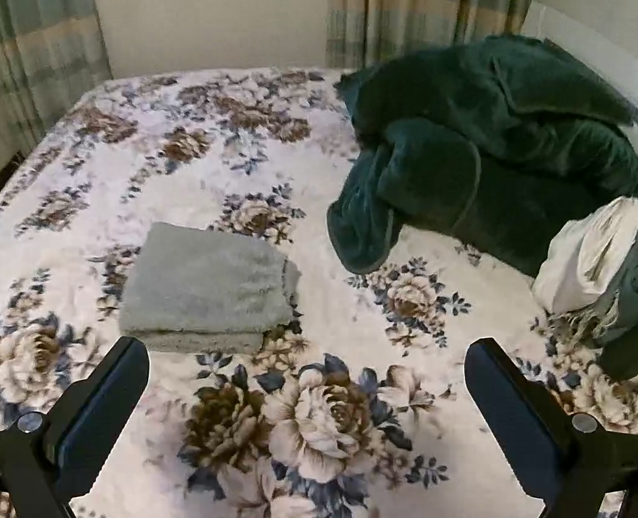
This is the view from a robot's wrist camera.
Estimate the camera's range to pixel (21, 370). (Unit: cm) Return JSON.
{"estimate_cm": 54.1}
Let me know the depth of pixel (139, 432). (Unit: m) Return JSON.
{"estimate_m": 0.514}
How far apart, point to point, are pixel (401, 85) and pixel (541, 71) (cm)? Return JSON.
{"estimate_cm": 35.2}
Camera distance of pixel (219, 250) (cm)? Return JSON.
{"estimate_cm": 69.7}
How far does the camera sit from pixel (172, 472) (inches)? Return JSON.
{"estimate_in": 18.9}
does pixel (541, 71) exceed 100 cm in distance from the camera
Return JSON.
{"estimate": false}
